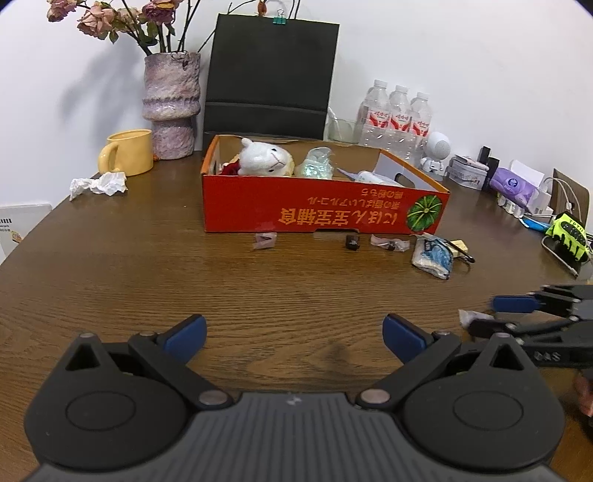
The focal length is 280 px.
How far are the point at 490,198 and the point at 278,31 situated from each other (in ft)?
2.311

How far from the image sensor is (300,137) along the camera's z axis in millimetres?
551

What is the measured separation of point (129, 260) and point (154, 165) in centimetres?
33.8

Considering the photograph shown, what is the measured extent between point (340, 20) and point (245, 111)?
34.7 centimetres

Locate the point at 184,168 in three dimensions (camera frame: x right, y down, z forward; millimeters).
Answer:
(-217, -156, 498)

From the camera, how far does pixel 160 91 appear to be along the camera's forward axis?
1.452 ft

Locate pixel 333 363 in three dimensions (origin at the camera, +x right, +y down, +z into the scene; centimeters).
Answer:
(2.8, 8.4, 18.8)

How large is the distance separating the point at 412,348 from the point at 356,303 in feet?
0.471

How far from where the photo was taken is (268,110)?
0.515m

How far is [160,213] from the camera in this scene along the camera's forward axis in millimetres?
341

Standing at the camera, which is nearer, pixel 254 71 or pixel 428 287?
pixel 428 287

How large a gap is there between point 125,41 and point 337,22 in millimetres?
533

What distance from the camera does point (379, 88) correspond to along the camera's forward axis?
0.576 m

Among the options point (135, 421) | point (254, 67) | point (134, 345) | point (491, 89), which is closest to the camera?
point (135, 421)

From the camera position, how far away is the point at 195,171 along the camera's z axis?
0.491 metres

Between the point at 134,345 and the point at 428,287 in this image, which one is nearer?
the point at 134,345

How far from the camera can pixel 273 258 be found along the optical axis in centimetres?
28.7

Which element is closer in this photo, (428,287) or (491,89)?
(428,287)

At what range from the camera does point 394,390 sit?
6.2cm

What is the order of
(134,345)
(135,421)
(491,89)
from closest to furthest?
(135,421)
(134,345)
(491,89)

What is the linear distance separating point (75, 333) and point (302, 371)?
7.33 inches

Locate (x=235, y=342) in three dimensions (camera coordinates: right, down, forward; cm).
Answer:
(-4.4, 6.9, 19.5)

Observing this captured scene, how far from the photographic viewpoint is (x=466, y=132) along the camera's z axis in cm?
68.4
